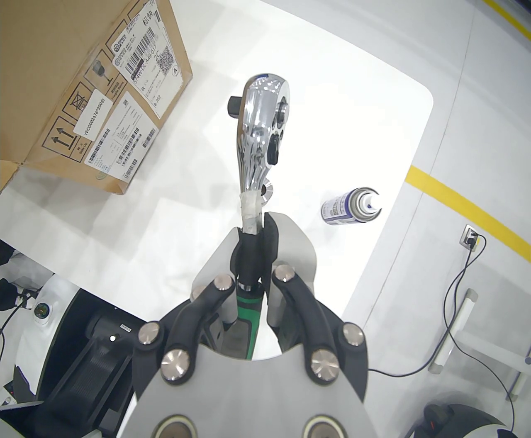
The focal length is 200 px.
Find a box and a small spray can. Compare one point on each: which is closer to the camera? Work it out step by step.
Box: pixel (91, 94), depth ≈ 18.8 cm
Small spray can: pixel (350, 206), depth ≈ 24.6 cm
Comparison: 18.8 < 24.6
Closer to the camera: box
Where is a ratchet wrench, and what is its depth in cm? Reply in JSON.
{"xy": [261, 136], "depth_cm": 10.2}
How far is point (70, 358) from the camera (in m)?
0.601
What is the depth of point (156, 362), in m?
0.063
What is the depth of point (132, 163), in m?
0.302
